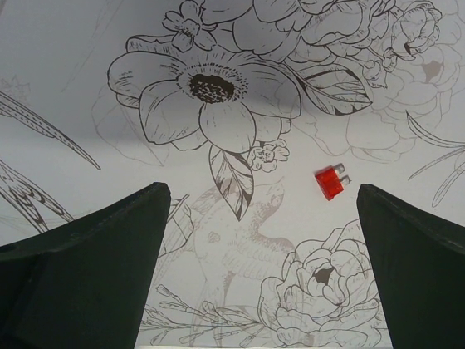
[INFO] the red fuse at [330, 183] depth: 0.203 meters
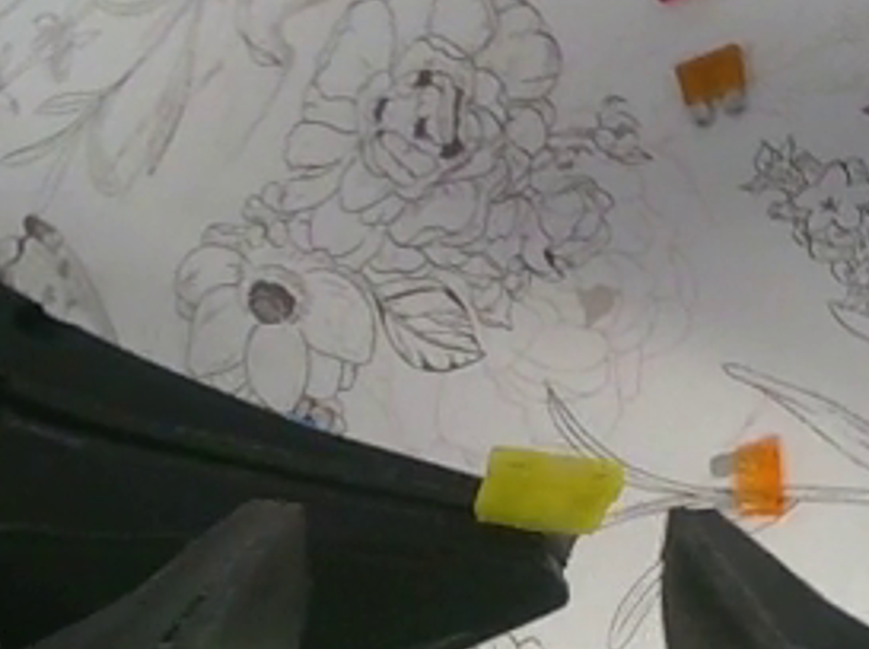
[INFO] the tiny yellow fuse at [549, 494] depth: 0.176 meters
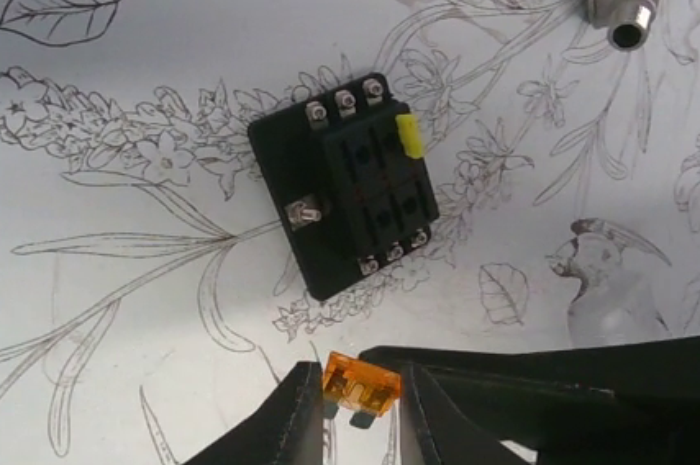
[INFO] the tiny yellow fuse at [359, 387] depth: 0.149 meters
